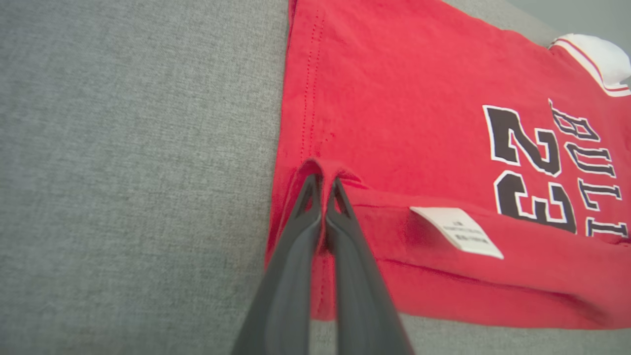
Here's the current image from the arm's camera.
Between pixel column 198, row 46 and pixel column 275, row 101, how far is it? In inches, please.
1.9 inches
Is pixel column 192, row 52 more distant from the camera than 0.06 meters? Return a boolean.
true
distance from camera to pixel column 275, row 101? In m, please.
0.126 meters
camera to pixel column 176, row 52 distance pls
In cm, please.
11.9 centimeters
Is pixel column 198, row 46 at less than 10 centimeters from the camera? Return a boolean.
false
